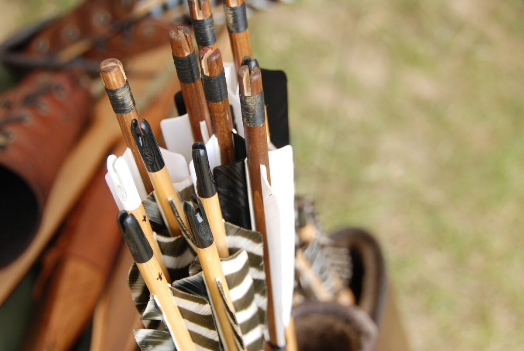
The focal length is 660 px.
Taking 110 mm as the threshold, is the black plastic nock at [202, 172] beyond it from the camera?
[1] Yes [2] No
[1] Yes

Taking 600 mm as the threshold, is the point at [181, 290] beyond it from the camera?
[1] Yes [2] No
[2] No

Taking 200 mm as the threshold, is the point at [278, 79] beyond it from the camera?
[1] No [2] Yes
[2] Yes

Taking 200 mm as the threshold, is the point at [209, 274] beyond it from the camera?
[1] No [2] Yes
[2] Yes

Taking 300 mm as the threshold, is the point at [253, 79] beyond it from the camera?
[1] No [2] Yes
[1] No

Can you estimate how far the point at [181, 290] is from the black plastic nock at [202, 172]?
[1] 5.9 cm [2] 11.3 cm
[1] 5.9 cm

